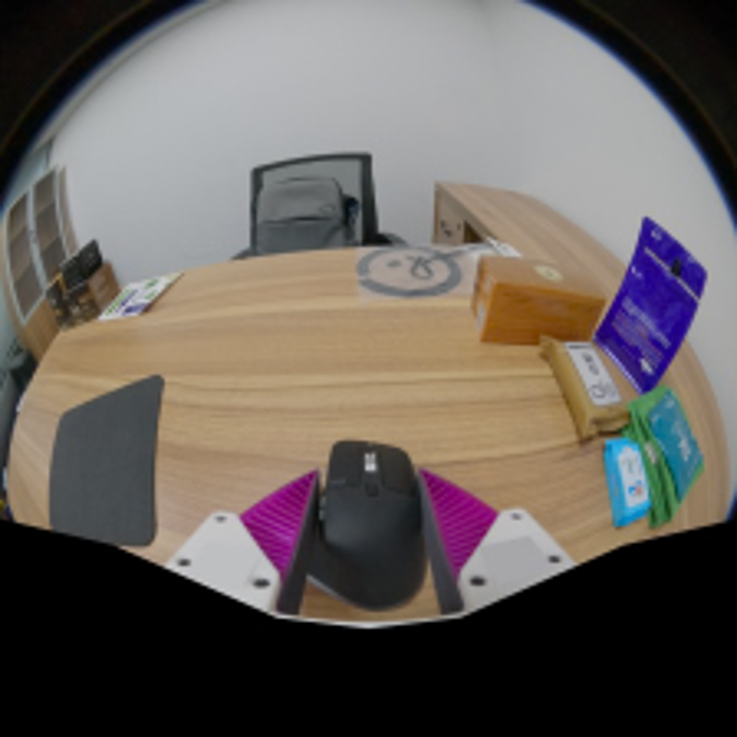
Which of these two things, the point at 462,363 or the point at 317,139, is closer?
the point at 462,363

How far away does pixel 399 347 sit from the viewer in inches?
11.71

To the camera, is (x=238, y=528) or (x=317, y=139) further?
(x=317, y=139)

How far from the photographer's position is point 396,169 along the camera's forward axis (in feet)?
4.062

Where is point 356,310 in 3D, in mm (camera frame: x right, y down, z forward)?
(-15, -68, 345)

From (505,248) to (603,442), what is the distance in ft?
1.320

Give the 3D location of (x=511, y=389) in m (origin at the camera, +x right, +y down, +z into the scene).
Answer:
(0.136, 0.022, 0.252)

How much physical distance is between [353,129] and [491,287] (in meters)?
1.406

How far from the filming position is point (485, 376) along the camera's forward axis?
26.5 cm

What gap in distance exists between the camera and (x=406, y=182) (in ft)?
4.231

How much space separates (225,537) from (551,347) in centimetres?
31.2

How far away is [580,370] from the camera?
218mm

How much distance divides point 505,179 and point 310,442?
1.670 metres

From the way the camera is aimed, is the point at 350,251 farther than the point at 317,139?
No

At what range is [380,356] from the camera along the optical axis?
0.947 feet

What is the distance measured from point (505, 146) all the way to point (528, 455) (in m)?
1.641

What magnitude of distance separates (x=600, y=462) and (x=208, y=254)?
6.645 feet

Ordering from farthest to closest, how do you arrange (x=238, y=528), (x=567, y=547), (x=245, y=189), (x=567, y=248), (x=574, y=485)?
(x=245, y=189)
(x=567, y=248)
(x=574, y=485)
(x=567, y=547)
(x=238, y=528)

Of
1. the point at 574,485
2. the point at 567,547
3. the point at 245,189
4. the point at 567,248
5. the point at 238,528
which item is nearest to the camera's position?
the point at 238,528

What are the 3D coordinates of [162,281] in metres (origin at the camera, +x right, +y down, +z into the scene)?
(-0.436, -0.182, 0.472)

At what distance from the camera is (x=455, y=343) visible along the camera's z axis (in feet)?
0.978

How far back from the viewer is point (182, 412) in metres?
0.244

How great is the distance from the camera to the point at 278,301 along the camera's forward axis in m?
0.370
